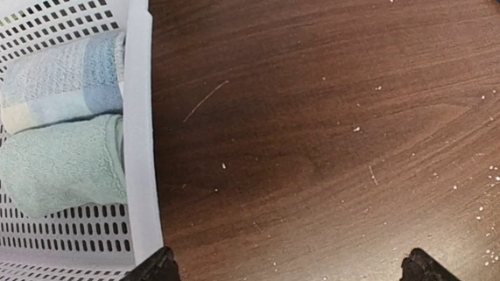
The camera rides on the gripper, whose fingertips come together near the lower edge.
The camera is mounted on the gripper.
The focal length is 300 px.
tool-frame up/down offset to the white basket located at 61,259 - Down 12.0 centimeters.
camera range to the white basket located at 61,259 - 20.0 centimeters.
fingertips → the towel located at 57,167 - 18.6 centimeters.
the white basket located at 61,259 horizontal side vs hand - Left.
